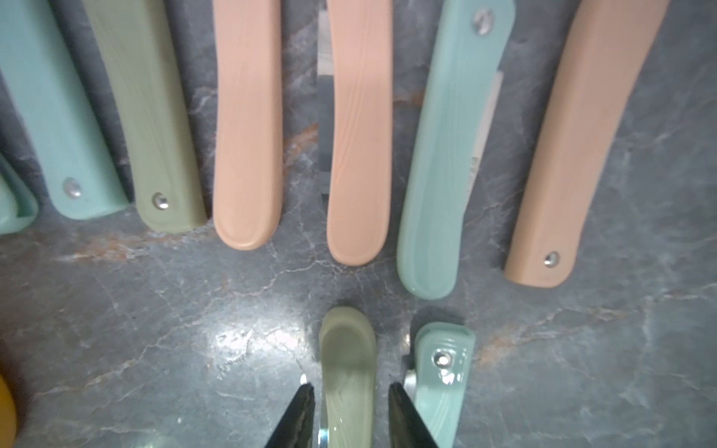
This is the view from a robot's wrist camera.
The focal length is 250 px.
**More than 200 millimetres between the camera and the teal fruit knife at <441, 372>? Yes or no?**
no

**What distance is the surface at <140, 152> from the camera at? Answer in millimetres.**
87

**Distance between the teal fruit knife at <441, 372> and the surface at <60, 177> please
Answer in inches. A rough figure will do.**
6

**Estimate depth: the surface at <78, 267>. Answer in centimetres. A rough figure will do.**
10

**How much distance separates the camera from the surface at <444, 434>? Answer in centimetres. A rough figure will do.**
11

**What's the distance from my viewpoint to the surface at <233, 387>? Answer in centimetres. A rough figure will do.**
11

